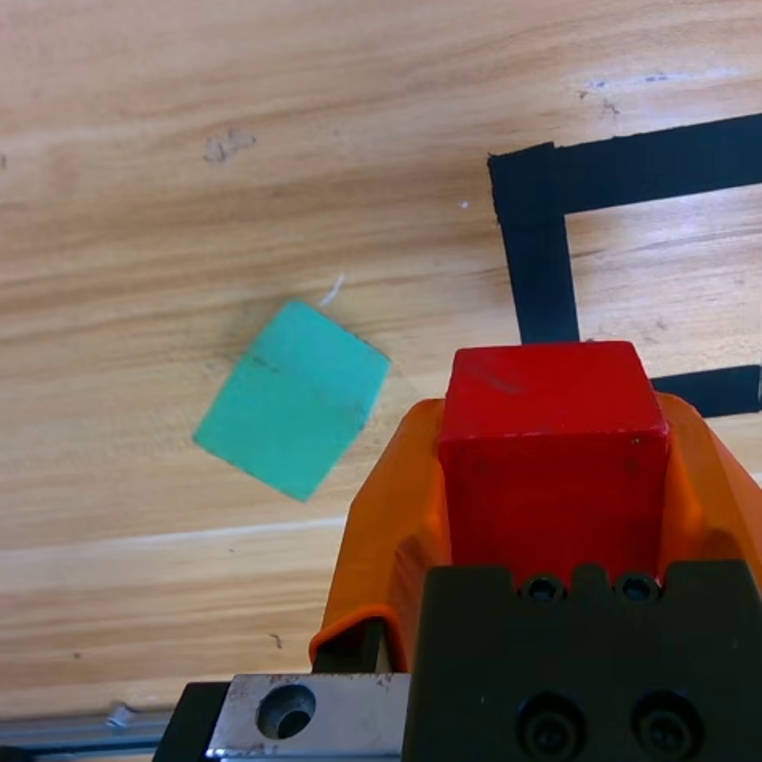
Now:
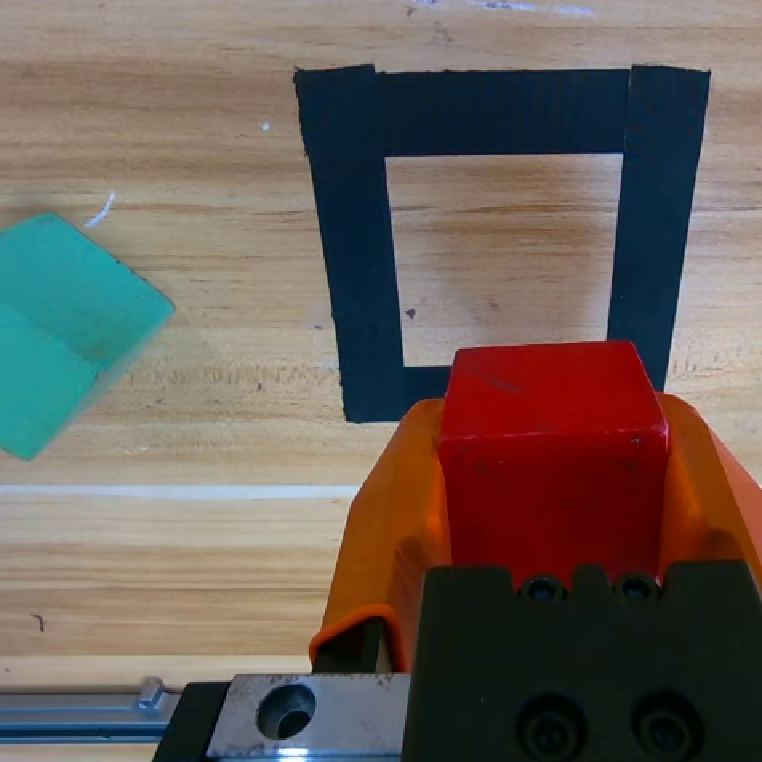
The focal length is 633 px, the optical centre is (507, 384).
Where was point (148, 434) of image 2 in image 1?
[367, 470]
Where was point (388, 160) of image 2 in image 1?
[566, 217]
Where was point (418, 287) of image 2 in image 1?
[596, 318]
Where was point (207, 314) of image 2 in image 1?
[417, 364]
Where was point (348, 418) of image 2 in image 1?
hidden
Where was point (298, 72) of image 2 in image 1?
[491, 158]
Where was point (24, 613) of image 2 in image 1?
[264, 633]
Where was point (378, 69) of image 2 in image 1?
[557, 145]
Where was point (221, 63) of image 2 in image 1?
[429, 160]
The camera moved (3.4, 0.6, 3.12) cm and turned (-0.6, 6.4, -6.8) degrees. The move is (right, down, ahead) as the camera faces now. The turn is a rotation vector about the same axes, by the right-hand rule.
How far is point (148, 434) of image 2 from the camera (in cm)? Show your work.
Same point in image 1: (367, 470)
Lens distortion: small
Corrected for the turn = (367, 470) rotated by (0.6, -6.4, 6.8) degrees = (282, 444)
Shift in x = 282 - 148 = 134 px
Pixels from centre = 282 - 507 = -225 px
Depth = (focal length * move right - pixels from centre * move ahead) / shift = (633 * 3.4 - (-225) * 3.12) / 134 = (2152.2 - (-702)) / 134 = 2854.2 / 134 = 21.3 cm
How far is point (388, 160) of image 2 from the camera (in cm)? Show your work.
Same point in image 1: (566, 217)
Lens distortion: small
Corrected for the turn = (566, 217) rotated by (0.6, -6.4, 6.8) degrees = (515, 215)
Shift in x = 515 - 388 = 127 px
Pixels from centre = 515 - 507 = 8 px
Depth = (focal length * move right - pixels from centre * move ahead) / shift = (633 * 3.4 - 8 * 3.12) / 127 = (2152.2 - 24.96) / 127 = 2127.24 / 127 = 16.7 cm
